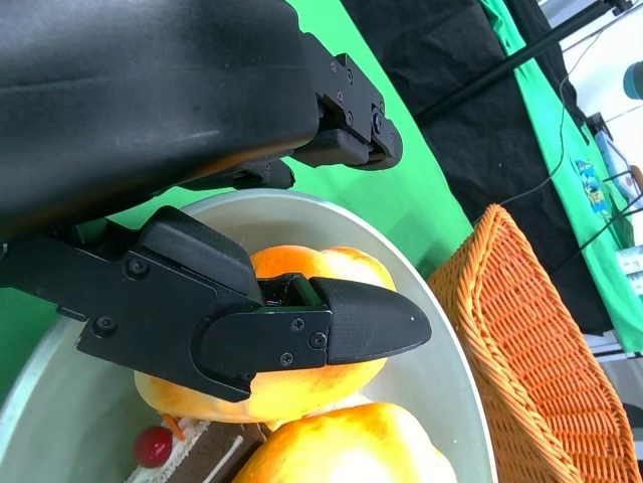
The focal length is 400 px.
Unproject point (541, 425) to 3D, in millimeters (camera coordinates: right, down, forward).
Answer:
(143, 122, 260)

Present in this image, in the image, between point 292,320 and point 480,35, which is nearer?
point 292,320

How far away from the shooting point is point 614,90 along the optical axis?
158.7 cm

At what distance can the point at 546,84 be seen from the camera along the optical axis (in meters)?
0.87

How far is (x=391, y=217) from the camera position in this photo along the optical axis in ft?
1.32

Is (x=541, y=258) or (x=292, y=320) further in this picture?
(x=541, y=258)

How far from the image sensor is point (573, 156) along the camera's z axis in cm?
86.6

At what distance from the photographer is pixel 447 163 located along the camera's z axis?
854 millimetres

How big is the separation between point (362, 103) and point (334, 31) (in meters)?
0.39

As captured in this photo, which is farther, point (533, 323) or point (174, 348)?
point (533, 323)

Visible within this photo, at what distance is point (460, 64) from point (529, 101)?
6.03 inches

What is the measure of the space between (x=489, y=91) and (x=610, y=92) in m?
1.24

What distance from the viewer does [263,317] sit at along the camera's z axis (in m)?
0.08

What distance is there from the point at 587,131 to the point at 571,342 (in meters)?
1.11

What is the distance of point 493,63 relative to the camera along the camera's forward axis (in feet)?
2.42

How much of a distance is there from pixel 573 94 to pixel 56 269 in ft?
4.39

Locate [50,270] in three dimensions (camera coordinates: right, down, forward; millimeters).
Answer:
(-46, 5, 64)

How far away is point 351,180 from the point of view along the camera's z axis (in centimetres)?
37.4

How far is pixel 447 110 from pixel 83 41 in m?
0.84

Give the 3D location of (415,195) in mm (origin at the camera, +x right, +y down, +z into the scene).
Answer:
(101, -54, 456)

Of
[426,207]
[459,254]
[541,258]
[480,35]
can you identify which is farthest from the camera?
[541,258]

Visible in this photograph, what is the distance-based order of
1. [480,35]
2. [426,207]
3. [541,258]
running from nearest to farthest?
[426,207] → [480,35] → [541,258]

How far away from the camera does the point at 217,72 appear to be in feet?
0.20
